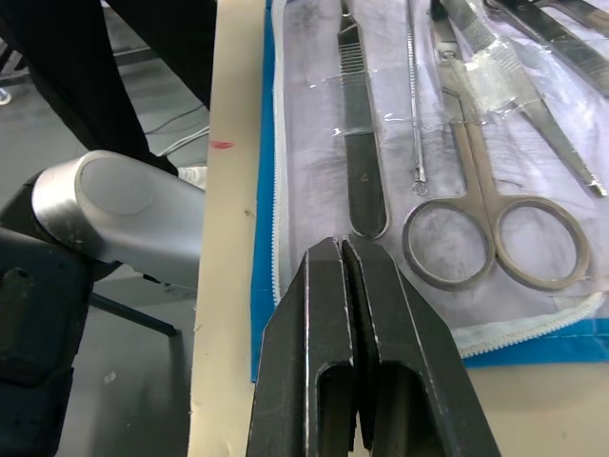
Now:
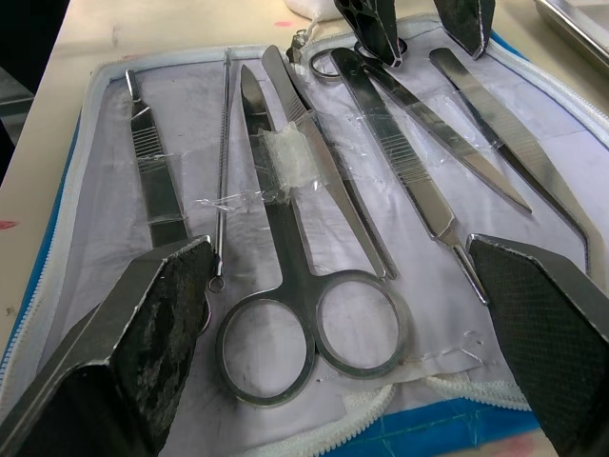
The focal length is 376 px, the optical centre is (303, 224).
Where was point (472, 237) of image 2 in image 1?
out of view
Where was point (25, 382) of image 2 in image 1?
[289, 283]
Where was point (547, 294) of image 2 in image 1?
on the gripper
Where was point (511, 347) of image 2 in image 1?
on the gripper
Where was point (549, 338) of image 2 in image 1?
on the gripper
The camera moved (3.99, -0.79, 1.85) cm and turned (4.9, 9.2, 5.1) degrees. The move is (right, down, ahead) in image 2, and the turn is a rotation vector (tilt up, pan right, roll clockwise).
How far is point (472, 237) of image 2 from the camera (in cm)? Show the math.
Match in image 1: out of view, so can't triangulate
Depth by eye ≈ 9.4 cm
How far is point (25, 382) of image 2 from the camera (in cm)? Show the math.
Match in image 1: (289, 283)
Lens distortion: small
Without the rotation = (289, 283) rotated by (-4.9, -9.2, -5.1) degrees = (234, 322)
Disparity in x = 234 - 25 = 209 px
Pixels from centre = 234 - 303 = -69 px
Depth = (focal length · move right - pixels from centre · move ahead) / disparity = (376 · 3.99 - (-69) · 1.85) / 209 = (1500.24 - (-127.65)) / 209 = 1627.89 / 209 = 7.8 cm
